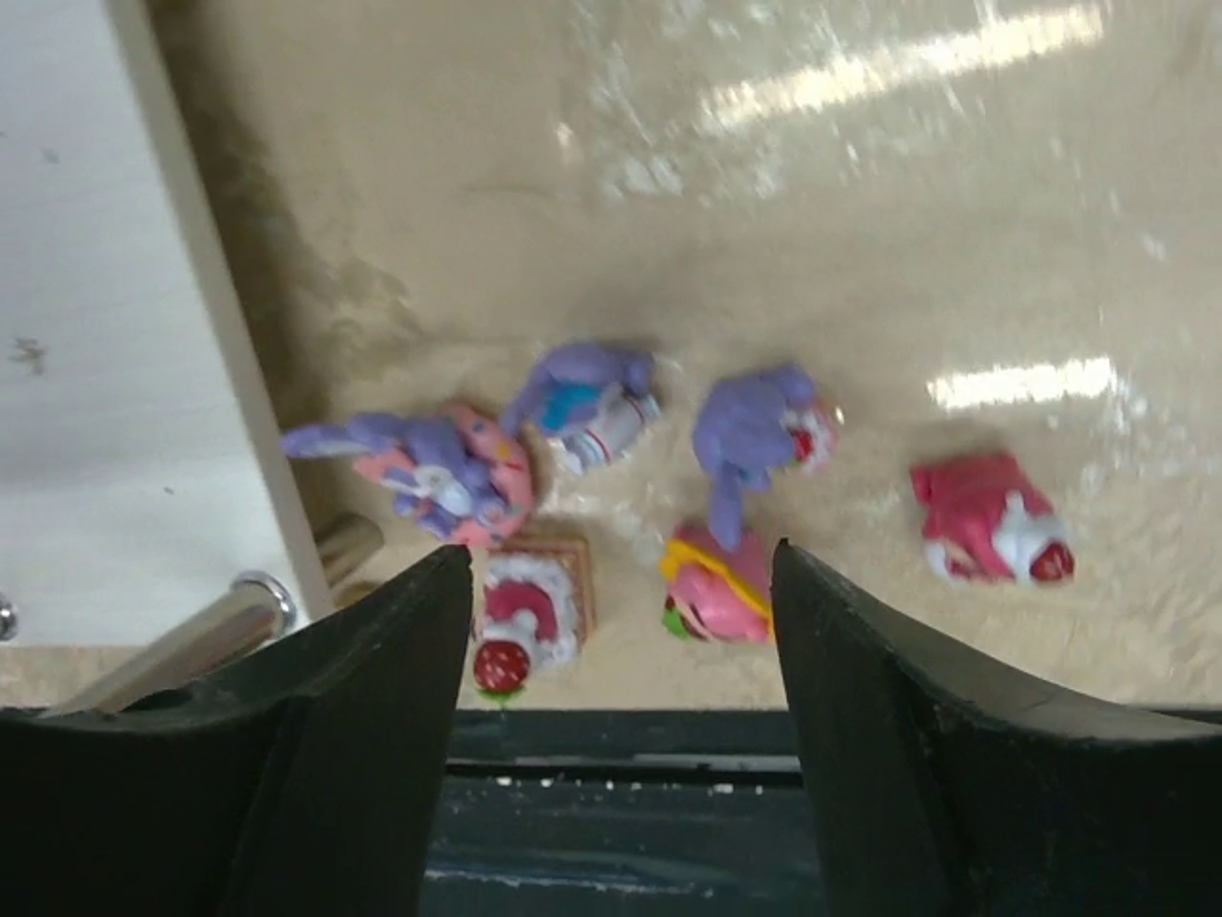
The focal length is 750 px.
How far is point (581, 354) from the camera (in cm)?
24.8
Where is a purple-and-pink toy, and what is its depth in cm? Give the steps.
Pixel: (455, 472)
Edges: (395, 496), (445, 406)
Apparent span = √((445 - 395)² + (496 - 406)²) = 103 px
Real span ≈ 4.1 cm
Depth = focal length · real span / apparent span = 750 · 4.1 / 103 = 29.9 cm
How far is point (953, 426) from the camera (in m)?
0.27
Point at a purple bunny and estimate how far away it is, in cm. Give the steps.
Pixel: (739, 438)
Edges: (693, 436), (788, 466)
Apparent span = √((788 - 693)² + (466 - 436)²) = 100 px
Real span ≈ 3.3 cm
Depth = focal length · real span / apparent span = 750 · 3.3 / 100 = 24.8 cm
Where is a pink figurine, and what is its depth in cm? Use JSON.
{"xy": [990, 530], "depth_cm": 22.5}
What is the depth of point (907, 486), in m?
0.28
